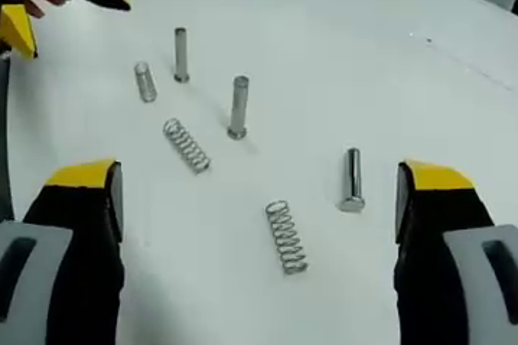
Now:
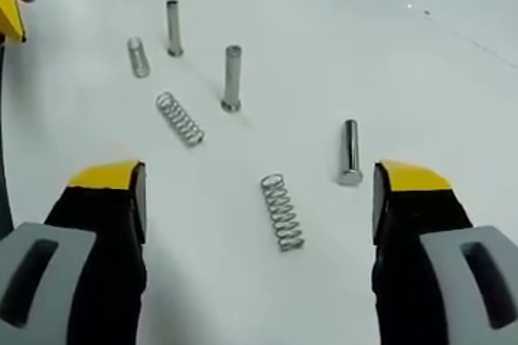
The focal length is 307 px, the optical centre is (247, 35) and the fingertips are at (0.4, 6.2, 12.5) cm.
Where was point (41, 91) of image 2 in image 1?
[47, 109]
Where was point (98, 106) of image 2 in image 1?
[106, 128]
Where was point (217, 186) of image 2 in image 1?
[222, 212]
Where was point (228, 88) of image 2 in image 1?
[235, 117]
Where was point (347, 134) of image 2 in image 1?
[350, 162]
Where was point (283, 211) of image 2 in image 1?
[287, 236]
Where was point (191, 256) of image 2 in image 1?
[196, 278]
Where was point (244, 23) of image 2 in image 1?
[250, 48]
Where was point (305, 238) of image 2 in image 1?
[308, 262]
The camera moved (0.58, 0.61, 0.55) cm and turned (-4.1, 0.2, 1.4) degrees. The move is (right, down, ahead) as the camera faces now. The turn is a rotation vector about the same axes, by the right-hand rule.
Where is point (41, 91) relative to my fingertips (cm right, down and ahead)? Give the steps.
Same point in image 1: (47, 109)
Lens distortion: too large to triangulate
Depth: about 24.1 cm
Right of the camera: about -19.7 cm
Down from the camera: about 5.4 cm
Offset = (right, down, depth) - fingertips = (-19.7, 5.4, 24.1) - (0.4, 6.2, 12.5) = (-20.1, -0.8, 11.6) cm
If I closed now, would that point be between the fingertips? no
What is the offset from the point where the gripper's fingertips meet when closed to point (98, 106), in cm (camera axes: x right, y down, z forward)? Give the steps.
Same point in image 1: (106, 128)
Lens distortion: significant, but it mostly cancels in the depth
With the camera's turn undone = (106, 128) rotated by (4.1, -0.2, -1.4) degrees = (109, 108)
Disparity in x = 109 - 98 = 11 px
Pixels from centre = 109 - 247 = -138 px
Depth = (focal length * move right - pixels from centre * move ahead) / disparity = (307 * 0.58 - (-138) * 0.55) / 11 = (178.06 - (-75.9)) / 11 = 253.96 / 11 = 23.1 cm
Right of the camera: about -12.5 cm
Down from the camera: about 5.9 cm
Offset = (right, down, depth) - fingertips = (-12.5, 5.9, 23.1) - (0.4, 6.2, 12.5) = (-12.9, -0.3, 10.6) cm
If I closed now, would that point be between the fingertips? no
